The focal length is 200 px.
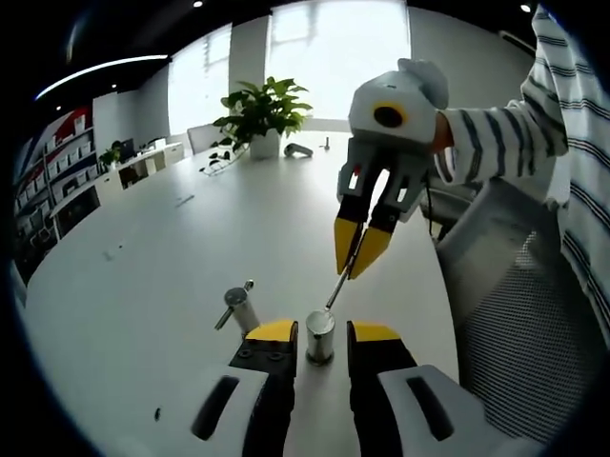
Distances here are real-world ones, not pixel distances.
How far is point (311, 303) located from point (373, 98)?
0.671ft

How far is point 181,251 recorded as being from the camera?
0.904 feet

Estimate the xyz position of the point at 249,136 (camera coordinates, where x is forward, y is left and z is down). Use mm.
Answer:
(660, 260, -360)

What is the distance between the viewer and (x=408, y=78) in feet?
0.368

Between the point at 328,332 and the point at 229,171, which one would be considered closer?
the point at 328,332

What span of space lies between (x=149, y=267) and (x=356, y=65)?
8.361ft

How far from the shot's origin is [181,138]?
292.2cm

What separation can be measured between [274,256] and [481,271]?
295 millimetres

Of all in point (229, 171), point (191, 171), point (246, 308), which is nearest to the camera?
point (246, 308)

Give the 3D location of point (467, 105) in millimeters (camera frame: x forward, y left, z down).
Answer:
(1478, -1681, -1458)

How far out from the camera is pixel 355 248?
0.173 m

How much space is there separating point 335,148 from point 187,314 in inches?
39.38

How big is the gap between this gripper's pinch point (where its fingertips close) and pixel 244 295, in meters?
0.066

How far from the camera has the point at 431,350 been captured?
0.157 meters

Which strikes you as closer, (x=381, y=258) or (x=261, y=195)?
(x=381, y=258)

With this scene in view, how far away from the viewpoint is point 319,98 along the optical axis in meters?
2.037

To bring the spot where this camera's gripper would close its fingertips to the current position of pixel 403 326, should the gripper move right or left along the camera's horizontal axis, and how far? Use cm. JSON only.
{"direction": "right", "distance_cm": 8.6}

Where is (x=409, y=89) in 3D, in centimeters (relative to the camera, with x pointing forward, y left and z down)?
(10.9, -6.5, -10.4)

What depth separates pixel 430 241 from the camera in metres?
0.314

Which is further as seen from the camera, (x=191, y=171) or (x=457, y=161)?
(x=191, y=171)

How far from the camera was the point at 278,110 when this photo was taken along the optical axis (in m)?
0.710

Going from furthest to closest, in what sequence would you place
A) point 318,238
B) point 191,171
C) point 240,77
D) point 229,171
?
1. point 240,77
2. point 191,171
3. point 229,171
4. point 318,238

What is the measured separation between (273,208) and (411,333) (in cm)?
33.0

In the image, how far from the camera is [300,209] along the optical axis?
396 mm

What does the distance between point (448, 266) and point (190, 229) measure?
0.454m

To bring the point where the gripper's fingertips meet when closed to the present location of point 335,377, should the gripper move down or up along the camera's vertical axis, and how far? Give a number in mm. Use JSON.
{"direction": "down", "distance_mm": 67}

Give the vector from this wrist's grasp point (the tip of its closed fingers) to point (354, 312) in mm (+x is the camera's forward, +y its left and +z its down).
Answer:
(88, -34, 26)
